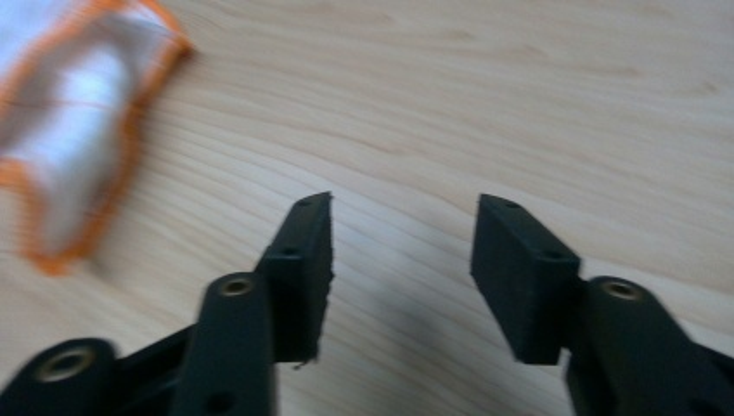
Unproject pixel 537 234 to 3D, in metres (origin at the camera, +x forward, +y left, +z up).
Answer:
(0.078, -0.035, -0.006)

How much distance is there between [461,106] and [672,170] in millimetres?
91

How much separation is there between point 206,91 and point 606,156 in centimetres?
19.6

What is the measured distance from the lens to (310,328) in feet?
0.25

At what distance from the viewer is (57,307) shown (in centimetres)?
13.8

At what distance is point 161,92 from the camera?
20.1 centimetres

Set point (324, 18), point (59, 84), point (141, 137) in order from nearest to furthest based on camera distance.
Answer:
point (59, 84)
point (141, 137)
point (324, 18)

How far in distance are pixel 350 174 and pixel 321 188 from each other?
0.046 ft

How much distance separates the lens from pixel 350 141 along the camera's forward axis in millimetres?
173

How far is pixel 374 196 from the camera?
0.16 m

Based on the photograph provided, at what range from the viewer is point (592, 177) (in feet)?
0.51

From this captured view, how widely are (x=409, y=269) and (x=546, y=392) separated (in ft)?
0.19

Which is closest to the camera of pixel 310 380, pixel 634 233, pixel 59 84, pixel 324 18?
pixel 310 380

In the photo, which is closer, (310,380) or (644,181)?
(310,380)

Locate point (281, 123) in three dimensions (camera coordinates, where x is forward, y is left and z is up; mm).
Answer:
(182, 41, 40)

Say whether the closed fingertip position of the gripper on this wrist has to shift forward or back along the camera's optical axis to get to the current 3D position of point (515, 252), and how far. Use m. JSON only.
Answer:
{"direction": "back", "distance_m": 0.035}

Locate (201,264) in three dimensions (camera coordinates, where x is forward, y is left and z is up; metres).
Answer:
(0.143, 0.063, -0.022)

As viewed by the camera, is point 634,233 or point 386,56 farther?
point 386,56

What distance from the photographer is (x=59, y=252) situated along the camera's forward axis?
5.14 inches

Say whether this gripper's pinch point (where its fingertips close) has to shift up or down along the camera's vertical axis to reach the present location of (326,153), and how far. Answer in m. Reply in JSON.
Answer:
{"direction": "up", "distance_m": 0.031}

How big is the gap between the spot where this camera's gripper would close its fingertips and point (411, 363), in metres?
0.04

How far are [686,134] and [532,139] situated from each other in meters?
0.07

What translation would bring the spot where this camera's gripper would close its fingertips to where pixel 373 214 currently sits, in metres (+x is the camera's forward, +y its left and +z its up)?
(0.039, 0.006, 0.004)

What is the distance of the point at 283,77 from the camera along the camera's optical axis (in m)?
0.20

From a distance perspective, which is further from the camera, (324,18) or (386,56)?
(324,18)

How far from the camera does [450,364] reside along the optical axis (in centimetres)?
11.9

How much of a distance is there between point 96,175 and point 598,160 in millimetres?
205
